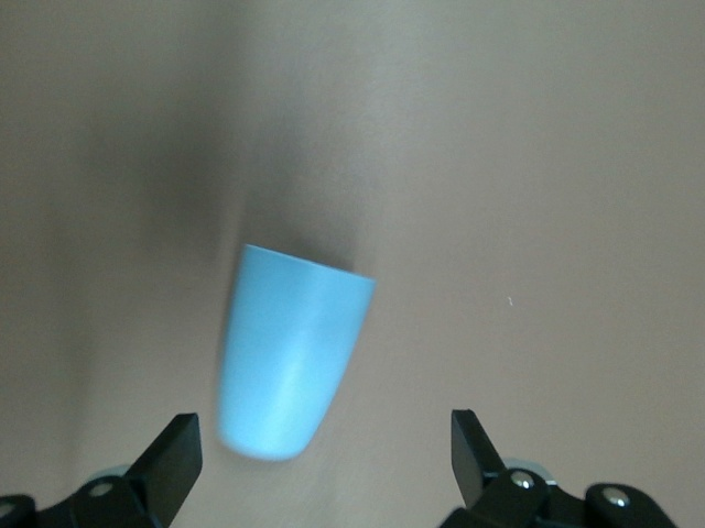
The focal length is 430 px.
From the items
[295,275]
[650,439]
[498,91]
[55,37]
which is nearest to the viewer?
[295,275]

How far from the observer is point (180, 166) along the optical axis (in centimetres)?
27.1

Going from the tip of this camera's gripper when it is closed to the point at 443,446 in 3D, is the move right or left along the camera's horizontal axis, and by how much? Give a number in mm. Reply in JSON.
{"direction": "right", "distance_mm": 74}

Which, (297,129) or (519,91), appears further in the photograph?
(519,91)

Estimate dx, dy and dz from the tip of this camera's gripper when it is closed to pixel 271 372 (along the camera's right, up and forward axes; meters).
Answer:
(-0.034, 0.002, 0.066)

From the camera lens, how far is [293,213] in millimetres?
282

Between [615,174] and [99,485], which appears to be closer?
[99,485]

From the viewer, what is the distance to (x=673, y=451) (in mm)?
333

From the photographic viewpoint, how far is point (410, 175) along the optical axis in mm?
297

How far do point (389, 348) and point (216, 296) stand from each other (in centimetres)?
12.3

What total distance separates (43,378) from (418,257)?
250mm

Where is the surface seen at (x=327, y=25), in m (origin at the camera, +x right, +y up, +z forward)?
(-0.019, 0.164, 0.290)

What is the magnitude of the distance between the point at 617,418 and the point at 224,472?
294 millimetres

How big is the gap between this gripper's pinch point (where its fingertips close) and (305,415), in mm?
84

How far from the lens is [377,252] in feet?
0.958

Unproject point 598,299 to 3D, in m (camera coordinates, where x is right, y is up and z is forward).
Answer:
(0.187, -0.026, 0.325)

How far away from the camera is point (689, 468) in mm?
333

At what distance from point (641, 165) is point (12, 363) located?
1.517 feet

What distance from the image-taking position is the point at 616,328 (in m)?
0.327

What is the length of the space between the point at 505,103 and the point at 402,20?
0.095m

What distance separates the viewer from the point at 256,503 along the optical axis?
27.5 cm

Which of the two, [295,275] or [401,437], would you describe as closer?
[295,275]

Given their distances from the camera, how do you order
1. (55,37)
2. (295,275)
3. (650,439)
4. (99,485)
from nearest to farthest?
(99,485)
(295,275)
(55,37)
(650,439)

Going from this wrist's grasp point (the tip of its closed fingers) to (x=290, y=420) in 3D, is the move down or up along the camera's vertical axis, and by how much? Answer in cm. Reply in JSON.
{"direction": "down", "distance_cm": 2.7}

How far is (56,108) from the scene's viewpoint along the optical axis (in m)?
0.259

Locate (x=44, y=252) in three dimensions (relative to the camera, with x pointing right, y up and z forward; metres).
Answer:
(-0.193, 0.008, 0.262)
